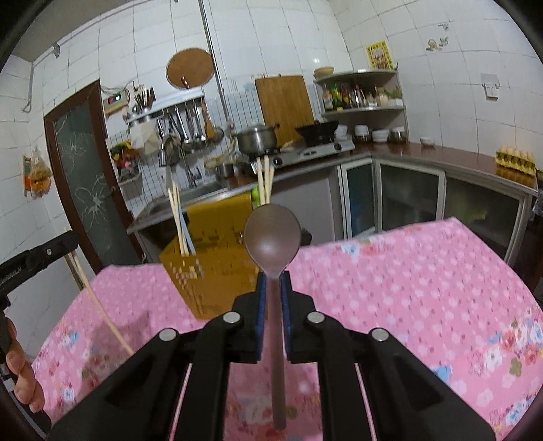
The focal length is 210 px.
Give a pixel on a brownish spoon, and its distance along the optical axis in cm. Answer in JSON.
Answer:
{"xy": [272, 234], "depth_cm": 12.7}

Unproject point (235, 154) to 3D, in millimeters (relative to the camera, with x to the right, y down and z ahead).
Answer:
(-273, -510, 1481)

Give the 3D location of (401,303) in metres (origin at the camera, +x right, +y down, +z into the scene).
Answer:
(0.183, 0.113, 0.238)

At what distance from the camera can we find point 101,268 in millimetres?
1383

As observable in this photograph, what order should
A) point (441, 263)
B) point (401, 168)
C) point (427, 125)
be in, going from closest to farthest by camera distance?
point (441, 263) → point (401, 168) → point (427, 125)

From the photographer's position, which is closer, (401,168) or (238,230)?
(238,230)

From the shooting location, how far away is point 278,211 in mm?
128

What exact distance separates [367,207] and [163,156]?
136.7 cm

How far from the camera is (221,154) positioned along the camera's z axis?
1442 millimetres

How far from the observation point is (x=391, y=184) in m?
1.187

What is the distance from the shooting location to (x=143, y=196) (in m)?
1.354

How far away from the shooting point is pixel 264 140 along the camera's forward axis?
1.173 m

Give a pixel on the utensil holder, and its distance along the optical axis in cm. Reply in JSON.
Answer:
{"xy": [217, 268], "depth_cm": 24.7}

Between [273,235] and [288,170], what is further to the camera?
[288,170]

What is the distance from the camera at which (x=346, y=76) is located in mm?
1334

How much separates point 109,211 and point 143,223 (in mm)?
783

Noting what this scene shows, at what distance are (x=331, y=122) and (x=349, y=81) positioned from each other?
0.618 meters

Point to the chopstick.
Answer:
(103,312)

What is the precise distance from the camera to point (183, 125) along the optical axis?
4.046ft

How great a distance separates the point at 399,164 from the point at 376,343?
1.266 m
